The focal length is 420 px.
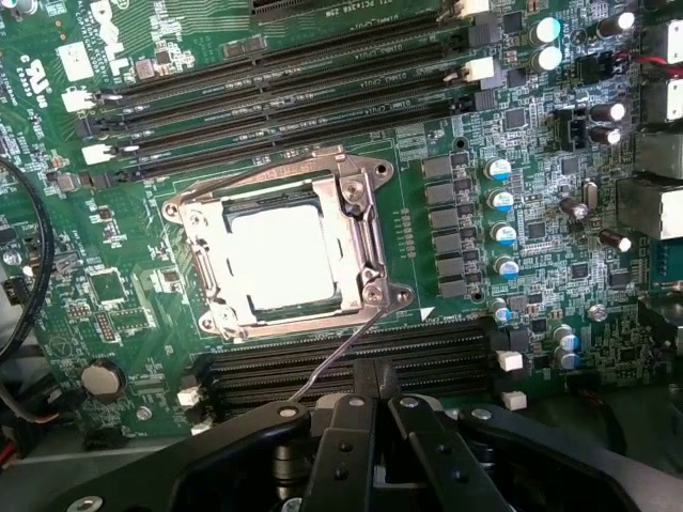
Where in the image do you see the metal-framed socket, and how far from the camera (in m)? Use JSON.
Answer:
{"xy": [359, 198], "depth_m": 0.171}

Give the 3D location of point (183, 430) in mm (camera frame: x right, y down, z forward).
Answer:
(-86, 95, 226)

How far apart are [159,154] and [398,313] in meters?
0.12

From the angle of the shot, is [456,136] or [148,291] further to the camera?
[148,291]

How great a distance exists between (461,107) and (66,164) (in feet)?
0.55

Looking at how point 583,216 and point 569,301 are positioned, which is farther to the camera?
point 569,301

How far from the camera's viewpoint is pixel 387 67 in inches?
6.20

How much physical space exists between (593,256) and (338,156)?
0.374ft

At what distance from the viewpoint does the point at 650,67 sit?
0.483 ft

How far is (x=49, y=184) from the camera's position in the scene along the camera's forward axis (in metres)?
0.19

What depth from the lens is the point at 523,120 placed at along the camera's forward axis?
161 mm

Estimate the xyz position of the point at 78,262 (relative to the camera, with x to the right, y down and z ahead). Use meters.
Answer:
(-0.126, 0.003, 0.199)

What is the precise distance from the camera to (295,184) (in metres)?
0.17

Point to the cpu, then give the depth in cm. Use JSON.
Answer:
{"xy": [278, 263], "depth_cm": 18.0}

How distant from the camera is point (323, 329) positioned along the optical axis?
0.645 ft

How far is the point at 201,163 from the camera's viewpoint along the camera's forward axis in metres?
0.18

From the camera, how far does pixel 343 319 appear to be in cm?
19.1

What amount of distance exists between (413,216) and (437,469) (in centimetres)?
11.5

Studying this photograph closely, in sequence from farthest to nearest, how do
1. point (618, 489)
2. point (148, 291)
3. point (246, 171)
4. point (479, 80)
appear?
point (148, 291) → point (246, 171) → point (479, 80) → point (618, 489)
